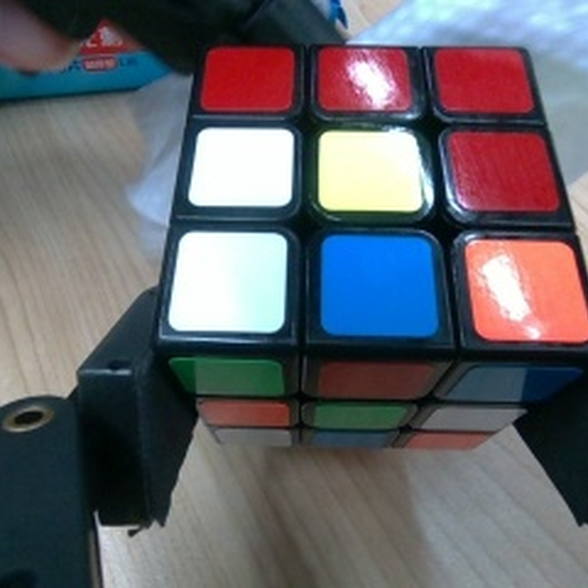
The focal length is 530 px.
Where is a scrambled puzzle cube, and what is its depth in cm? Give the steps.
Location: (376, 312)
Endpoints: (167, 247), (576, 247)
Size in the image = 576 - 167 = 409 px
True size ≈ 4.8 cm
Distance = focal length × true size / size in the image = 530 × 4.8 / 409 = 6.2 cm
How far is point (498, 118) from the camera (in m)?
0.072
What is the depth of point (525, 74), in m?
0.075
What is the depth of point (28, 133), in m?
0.211
